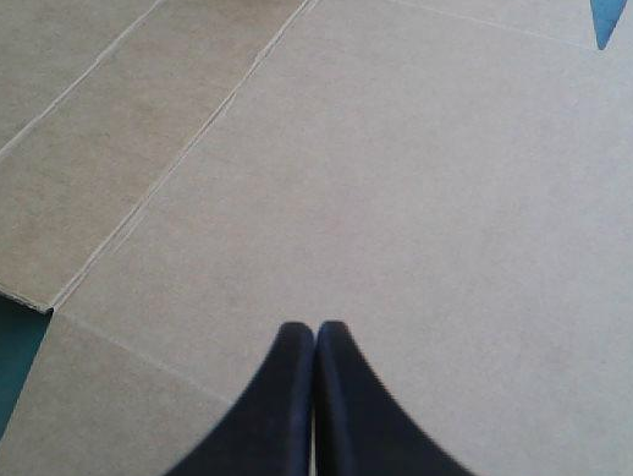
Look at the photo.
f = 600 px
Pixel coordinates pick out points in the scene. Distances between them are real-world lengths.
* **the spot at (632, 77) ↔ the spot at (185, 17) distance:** 27.7 cm
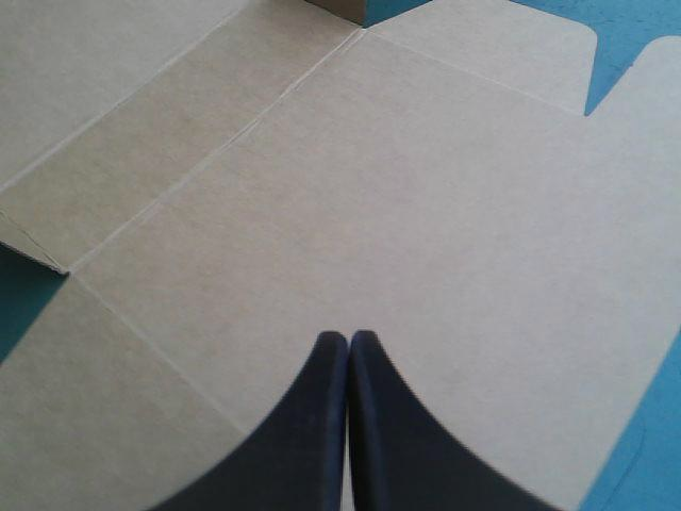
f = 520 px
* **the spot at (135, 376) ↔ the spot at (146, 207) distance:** 10.8 cm
